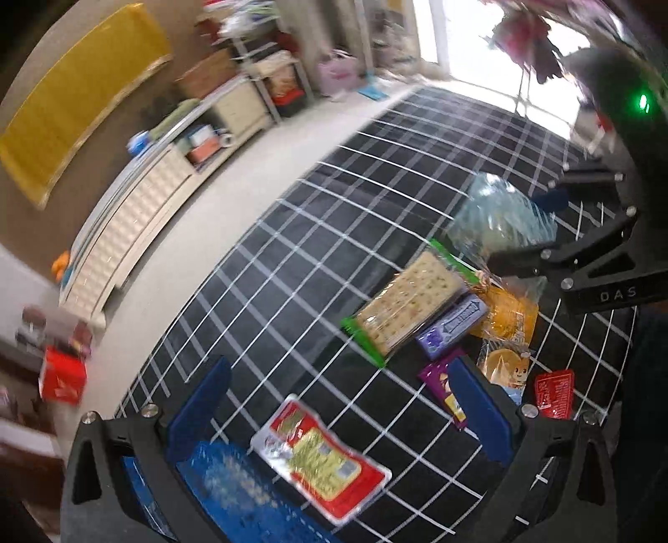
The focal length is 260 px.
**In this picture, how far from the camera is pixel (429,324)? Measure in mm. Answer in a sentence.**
From where the picture was taken, pixel (429,324) is about 221 millimeters away.

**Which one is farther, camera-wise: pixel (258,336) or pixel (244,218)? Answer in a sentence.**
Ranking pixel (258,336) and pixel (244,218) by depth, the farther comes out as pixel (244,218).

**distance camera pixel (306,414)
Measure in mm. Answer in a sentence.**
The distance between the camera and pixel (306,414) comes out to 225 millimeters.

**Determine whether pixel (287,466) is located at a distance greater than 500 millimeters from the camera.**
no

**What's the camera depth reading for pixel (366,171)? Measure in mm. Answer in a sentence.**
Pixel (366,171) is at a depth of 344 millimeters.

